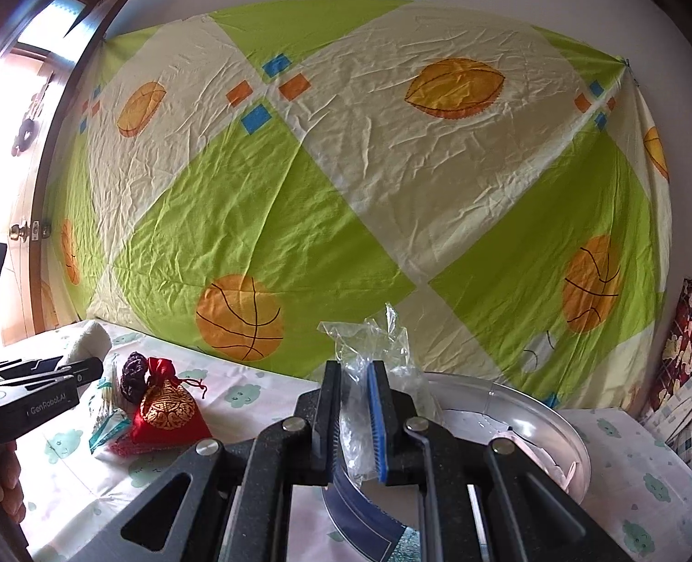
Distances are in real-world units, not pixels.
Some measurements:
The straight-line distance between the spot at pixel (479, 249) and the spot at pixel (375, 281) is 0.146 m.
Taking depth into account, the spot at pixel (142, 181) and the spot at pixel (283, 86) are 0.290 m apart.
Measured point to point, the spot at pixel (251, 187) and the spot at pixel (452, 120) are 0.288 m apart.
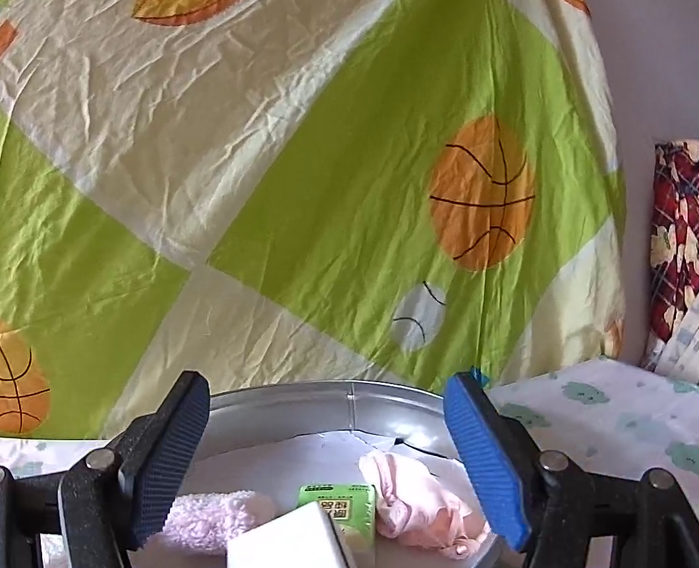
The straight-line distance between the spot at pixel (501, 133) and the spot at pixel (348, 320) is 0.266 m.
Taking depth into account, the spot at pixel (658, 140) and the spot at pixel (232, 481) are 0.769 m apart.
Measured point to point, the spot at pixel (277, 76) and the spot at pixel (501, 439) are 0.351 m apart.
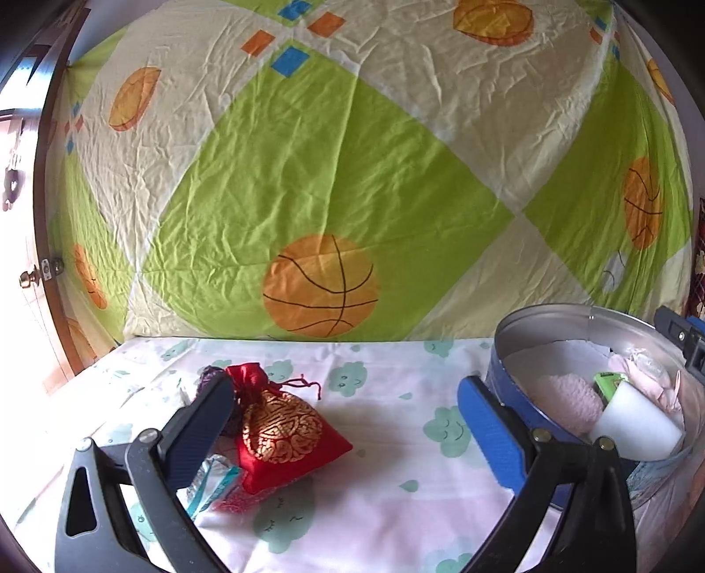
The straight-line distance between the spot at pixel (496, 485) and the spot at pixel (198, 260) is 0.416 m.
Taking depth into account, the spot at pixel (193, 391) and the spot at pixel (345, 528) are 0.251 m apart.
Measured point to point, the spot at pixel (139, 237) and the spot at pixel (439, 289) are 0.460 m apart.
